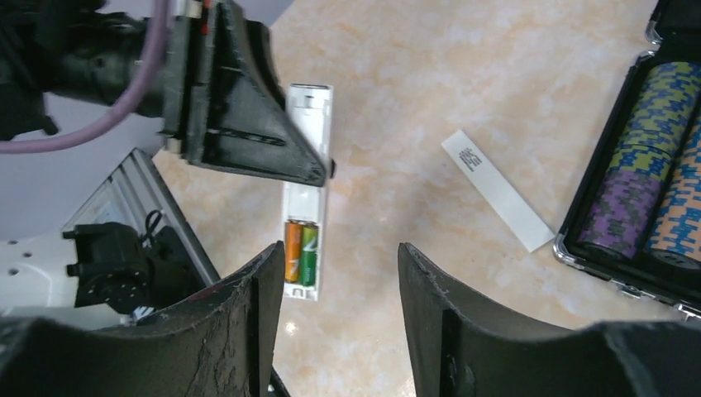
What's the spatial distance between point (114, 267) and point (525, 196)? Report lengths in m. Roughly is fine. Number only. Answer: 0.43
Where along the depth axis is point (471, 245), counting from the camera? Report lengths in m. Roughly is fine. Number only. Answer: 0.36
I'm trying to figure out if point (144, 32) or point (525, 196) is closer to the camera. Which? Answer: point (144, 32)
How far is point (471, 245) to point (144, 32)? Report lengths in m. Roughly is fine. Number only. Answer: 0.33
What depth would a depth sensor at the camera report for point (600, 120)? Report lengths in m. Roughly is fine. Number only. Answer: 0.35
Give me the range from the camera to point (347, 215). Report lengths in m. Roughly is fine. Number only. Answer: 0.43
